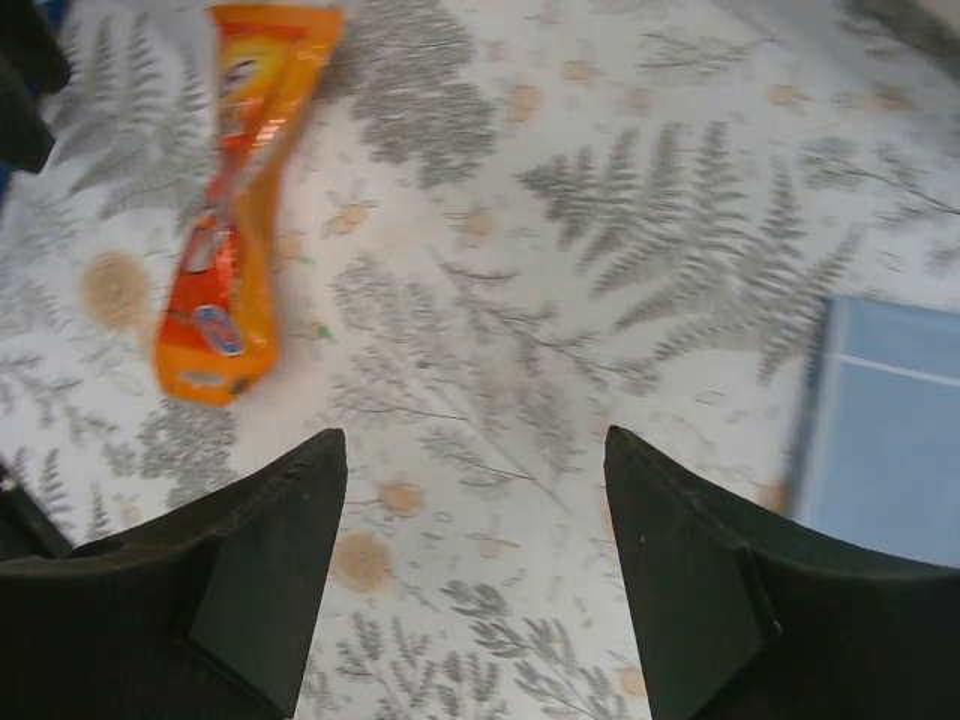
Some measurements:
With the gripper at the image centre, which of its sides is more likely to bump the orange packet near column 218, row 341, left or right?
=> left
If something struck the orange packet near column 218, row 341 on its left as seen in the photo, would the orange packet near column 218, row 341 move toward the middle or the edge of the frame?
=> the middle
